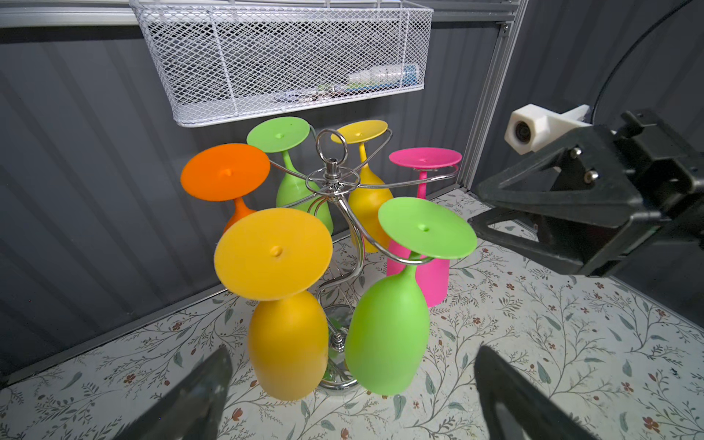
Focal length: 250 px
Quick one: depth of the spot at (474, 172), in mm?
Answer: 860
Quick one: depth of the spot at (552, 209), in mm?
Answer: 154
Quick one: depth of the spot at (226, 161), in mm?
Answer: 234
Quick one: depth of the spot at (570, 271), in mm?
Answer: 183
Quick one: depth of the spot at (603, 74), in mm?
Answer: 525
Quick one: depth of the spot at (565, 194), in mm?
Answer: 153
